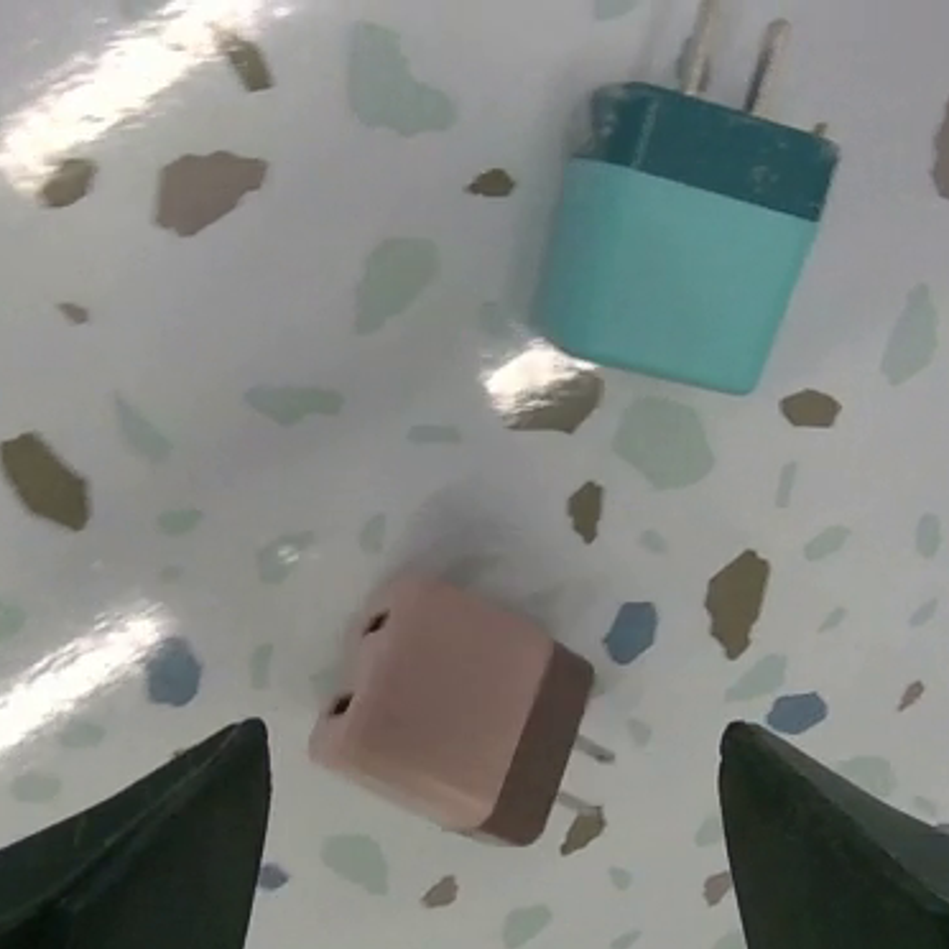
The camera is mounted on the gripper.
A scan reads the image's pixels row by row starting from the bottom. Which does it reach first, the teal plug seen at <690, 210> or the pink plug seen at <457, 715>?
The pink plug.
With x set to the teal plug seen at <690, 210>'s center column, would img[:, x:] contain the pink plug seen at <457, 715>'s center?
No.
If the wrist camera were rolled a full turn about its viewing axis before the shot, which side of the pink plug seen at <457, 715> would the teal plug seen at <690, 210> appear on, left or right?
Right.
